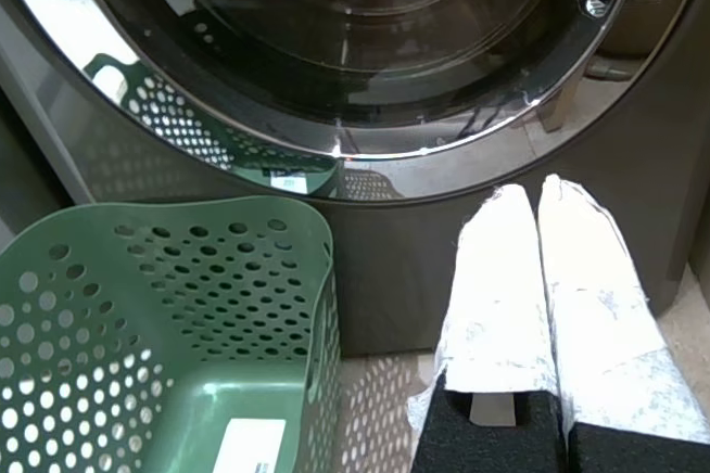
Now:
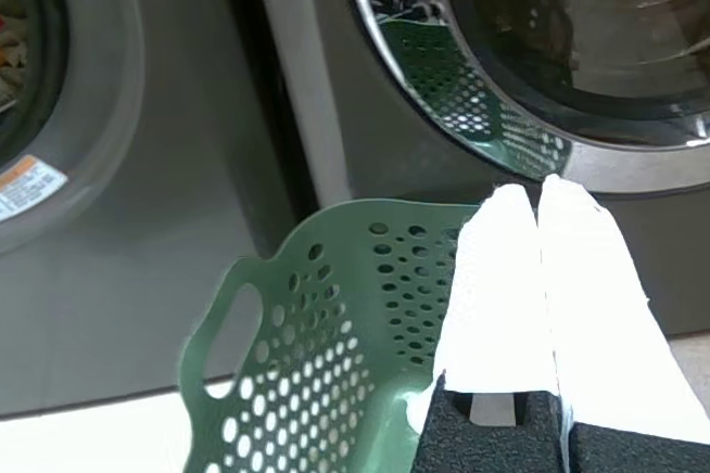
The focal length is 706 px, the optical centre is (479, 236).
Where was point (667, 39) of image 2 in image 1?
[366, 47]
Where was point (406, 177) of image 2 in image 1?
[146, 182]
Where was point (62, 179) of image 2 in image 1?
out of view
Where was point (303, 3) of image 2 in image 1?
out of view
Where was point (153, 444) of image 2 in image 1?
out of view
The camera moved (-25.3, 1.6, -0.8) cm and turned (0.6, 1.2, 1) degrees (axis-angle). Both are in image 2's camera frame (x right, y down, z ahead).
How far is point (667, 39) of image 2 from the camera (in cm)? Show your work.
In image 1: (366, 47)
Lens distortion: small
Corrected for the turn = (366, 47) rotated by (-0.6, -1.2, -1) degrees = (348, 56)
Parallax in x = 348 - 667 = -319 px
Pixels from centre = 348 - 479 = -131 px
Depth = (focal length * move right - pixels from centre * move ahead) / parallax = (706 * (-25.3) - (-131) * (-0.8)) / (-319) = (-17861.8 - 104.8) / (-319) = -17966.6 / (-319) = 56.3 cm
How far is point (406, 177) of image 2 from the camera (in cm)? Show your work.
In image 1: (146, 182)
Lens distortion: small
Corrected for the turn = (146, 182) rotated by (-0.6, -1.2, -1) degrees = (127, 195)
Parallax in x = 127 - 406 = -279 px
Pixels from centre = 127 - 479 = -352 px
Depth = (focal length * move right - pixels from centre * move ahead) / parallax = (706 * (-25.3) - (-352) * (-0.8)) / (-279) = (-17861.8 - 281.6) / (-279) = -18143.4 / (-279) = 65.0 cm
